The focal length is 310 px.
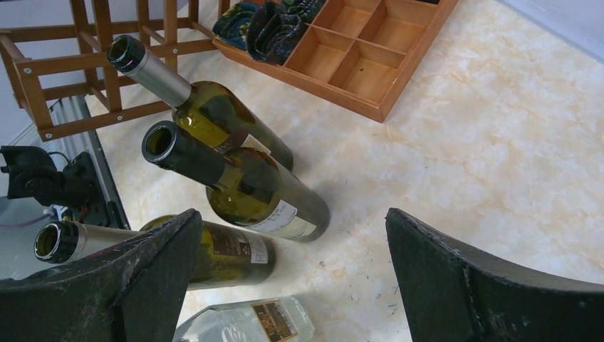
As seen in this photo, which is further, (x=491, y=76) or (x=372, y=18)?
(x=372, y=18)

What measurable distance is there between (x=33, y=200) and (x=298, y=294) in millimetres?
642

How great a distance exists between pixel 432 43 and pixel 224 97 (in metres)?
0.334

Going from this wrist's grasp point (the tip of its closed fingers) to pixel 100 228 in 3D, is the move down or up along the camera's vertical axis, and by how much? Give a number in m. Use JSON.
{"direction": "down", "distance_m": 0.021}

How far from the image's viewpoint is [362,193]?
43.5 centimetres

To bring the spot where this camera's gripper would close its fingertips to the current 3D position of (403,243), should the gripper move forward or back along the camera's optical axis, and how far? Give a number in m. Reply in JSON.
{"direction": "back", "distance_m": 0.023}

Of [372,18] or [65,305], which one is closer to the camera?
[65,305]

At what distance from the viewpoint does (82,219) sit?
0.599 meters

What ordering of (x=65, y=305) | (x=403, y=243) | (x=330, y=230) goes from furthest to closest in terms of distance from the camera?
(x=330, y=230) > (x=403, y=243) > (x=65, y=305)

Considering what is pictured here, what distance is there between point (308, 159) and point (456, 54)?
26.6cm

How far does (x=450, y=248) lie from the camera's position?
95mm

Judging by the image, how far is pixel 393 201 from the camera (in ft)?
1.369

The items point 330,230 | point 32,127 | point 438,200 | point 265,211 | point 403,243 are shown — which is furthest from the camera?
point 32,127

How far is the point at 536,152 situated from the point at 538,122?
0.133ft

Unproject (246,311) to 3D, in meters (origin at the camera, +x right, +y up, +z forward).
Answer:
(-0.053, -0.131, 0.290)

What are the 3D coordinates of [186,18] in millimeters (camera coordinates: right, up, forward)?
(-238, 318, 631)

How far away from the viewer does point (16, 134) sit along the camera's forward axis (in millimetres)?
762

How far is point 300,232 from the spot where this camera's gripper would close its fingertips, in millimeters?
225

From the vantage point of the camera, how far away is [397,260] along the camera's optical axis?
0.133 meters

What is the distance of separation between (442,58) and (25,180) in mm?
687

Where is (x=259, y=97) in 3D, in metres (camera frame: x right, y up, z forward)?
(-0.076, 0.133, 0.546)

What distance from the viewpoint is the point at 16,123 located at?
2.449 ft

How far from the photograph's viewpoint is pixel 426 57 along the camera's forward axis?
46.1 cm

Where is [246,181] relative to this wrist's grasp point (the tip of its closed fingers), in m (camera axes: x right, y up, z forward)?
(-0.042, 0.014, 0.109)

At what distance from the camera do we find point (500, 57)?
1.393 ft

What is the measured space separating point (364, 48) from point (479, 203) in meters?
0.270

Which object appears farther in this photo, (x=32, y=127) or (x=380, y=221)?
(x=32, y=127)
